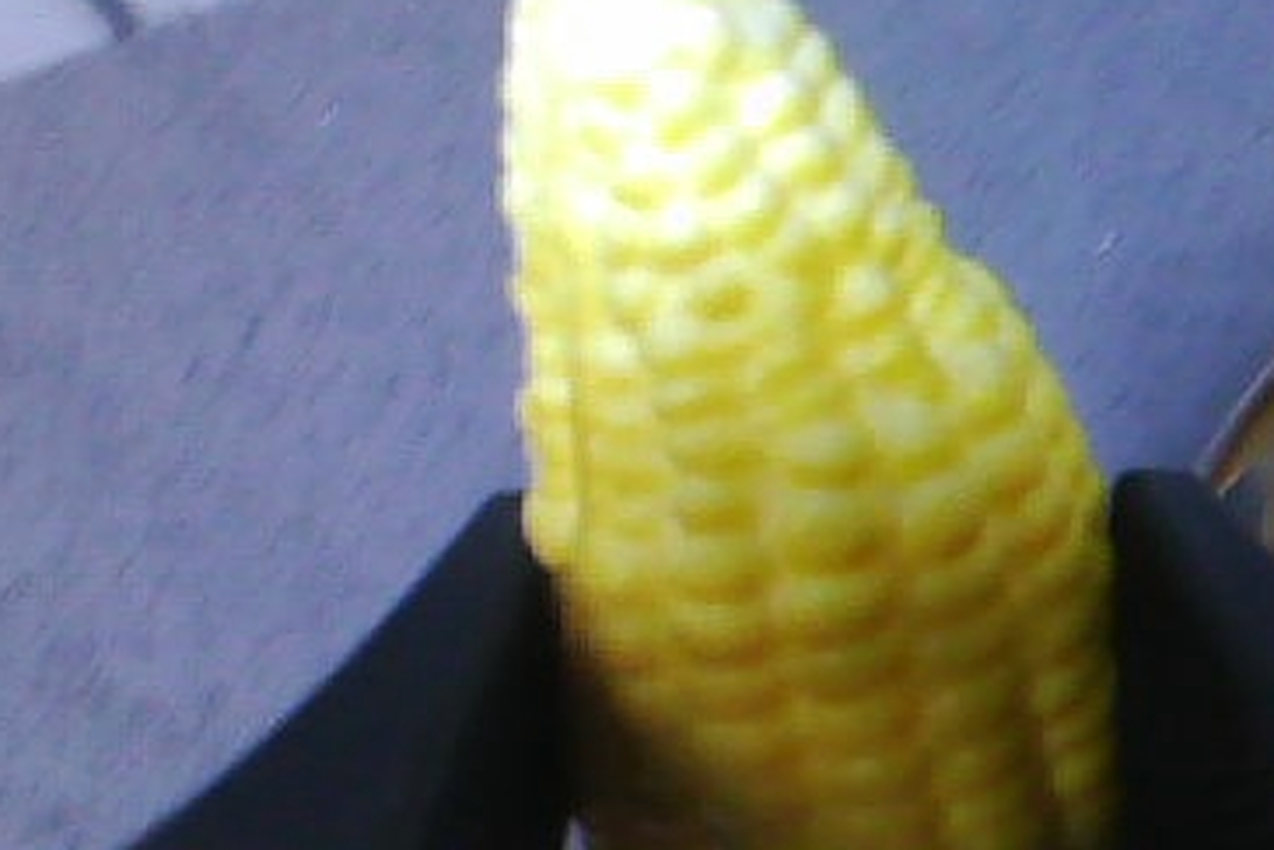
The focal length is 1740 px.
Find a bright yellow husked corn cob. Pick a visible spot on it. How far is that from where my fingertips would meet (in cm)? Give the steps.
Where the fingertips would meet: at (841, 602), depth ≈ 12.0 cm
Bright yellow husked corn cob: at (817, 498), depth ≈ 10.7 cm
Ahead = object depth - fingertip depth = 10.7 - 12.0 = -1.3 cm
Right of the fingertips ≈ -0.2 cm
Down from the fingertips ≈ -1.0 cm
Total distance = sqrt(ahead^2 + right^2 + down^2) = sqrt((-1.3)^2 + (-0.2)^2 + (-1.0)^2) = 1.7 cm
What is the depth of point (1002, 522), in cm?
11.1
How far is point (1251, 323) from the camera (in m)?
0.455
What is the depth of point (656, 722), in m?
0.113
